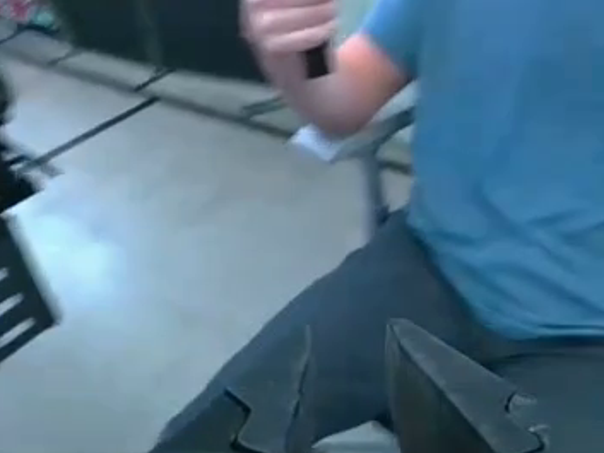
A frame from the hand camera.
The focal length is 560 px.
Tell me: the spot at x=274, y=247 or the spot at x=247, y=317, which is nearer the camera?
the spot at x=247, y=317

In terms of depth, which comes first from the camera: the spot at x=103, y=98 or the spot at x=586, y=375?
the spot at x=586, y=375

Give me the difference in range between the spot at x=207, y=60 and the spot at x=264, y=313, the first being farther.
about 1.32 metres

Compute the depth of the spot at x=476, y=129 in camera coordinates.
about 0.55 metres

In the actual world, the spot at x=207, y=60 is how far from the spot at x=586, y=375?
about 2.72 metres

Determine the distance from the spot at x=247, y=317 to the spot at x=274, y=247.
about 0.32 metres

